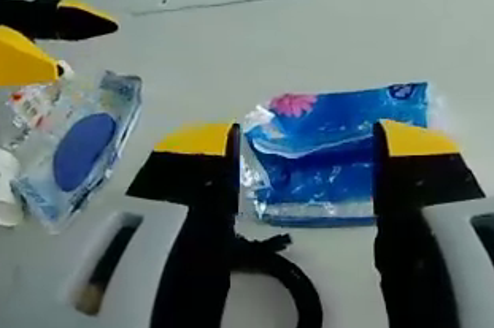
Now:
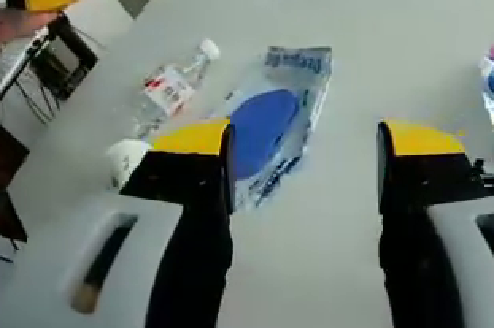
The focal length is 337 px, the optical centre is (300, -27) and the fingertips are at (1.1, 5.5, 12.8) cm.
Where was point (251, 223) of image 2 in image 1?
[67, 231]
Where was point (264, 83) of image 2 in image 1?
[96, 105]
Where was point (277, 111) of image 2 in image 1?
[98, 134]
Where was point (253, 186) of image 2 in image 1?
[71, 198]
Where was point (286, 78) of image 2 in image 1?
[110, 102]
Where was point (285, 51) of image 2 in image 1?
[113, 76]
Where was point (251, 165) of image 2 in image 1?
[74, 180]
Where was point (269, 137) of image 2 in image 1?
[88, 157]
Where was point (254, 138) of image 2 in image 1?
[78, 157]
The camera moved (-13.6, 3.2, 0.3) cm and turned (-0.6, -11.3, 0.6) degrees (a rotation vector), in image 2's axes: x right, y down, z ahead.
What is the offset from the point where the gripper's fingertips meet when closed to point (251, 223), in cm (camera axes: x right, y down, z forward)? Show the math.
Same point in image 1: (67, 231)
Lens distortion: too large to triangulate
Depth by eye ≈ 22.9 cm
Right of the camera ≈ -4.2 cm
Down from the camera ≈ 21.8 cm
From the fingertips = (right, down, depth) - fingertips = (-4.2, 21.8, 22.9) - (1.1, 5.5, 12.8) = (-5.3, 16.3, 10.1) cm
Between the fingers? no
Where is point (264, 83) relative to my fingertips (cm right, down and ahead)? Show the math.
Same point in image 1: (96, 105)
Lens distortion: too large to triangulate
Depth by eye ≈ 37.5 cm
Right of the camera ≈ -4.2 cm
Down from the camera ≈ 12.9 cm
From the fingertips = (right, down, depth) - fingertips = (-4.2, 12.9, 37.5) - (1.1, 5.5, 12.8) = (-5.3, 7.4, 24.7) cm
Between the fingers? no
